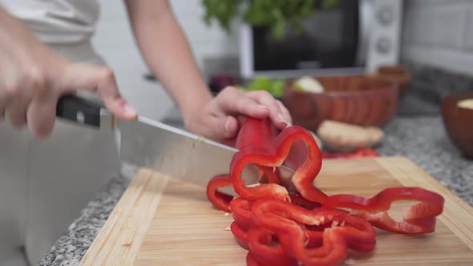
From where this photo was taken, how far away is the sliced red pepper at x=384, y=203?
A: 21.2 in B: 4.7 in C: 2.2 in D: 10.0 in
A
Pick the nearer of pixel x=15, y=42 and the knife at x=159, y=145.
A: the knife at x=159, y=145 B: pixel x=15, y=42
B
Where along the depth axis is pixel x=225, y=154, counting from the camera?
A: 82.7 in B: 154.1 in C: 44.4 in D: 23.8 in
D
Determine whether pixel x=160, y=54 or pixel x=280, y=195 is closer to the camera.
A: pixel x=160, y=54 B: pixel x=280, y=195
B
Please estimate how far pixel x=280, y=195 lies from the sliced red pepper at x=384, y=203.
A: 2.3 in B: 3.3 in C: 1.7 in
B
